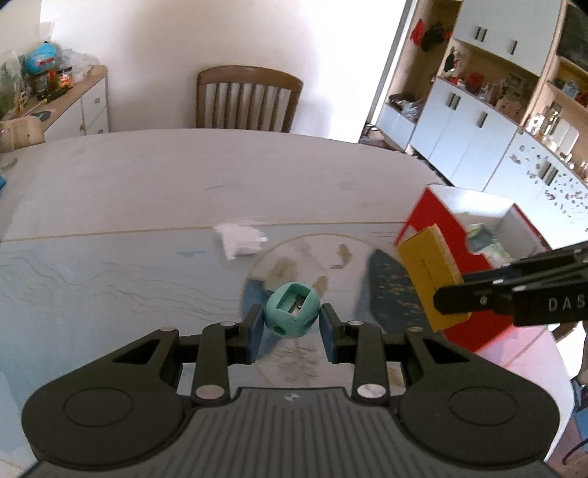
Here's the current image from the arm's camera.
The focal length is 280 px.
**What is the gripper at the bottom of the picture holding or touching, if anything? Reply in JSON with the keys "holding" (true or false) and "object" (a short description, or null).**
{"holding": true, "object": "small round teal object"}

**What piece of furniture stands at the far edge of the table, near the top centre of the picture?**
It is a brown wooden chair with a slatted back.

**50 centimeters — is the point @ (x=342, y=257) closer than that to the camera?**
yes

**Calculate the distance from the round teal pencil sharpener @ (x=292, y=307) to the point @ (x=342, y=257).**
21.0 centimeters

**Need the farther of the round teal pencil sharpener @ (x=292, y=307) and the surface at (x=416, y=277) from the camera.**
the surface at (x=416, y=277)

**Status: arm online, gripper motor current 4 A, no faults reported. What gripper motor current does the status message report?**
4 A

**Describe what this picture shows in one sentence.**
A black gripper holds a small round teal object above a large table, while a second black gripper on the right holds a yellow item beside an open red container, with a chair and white cabinets behind.

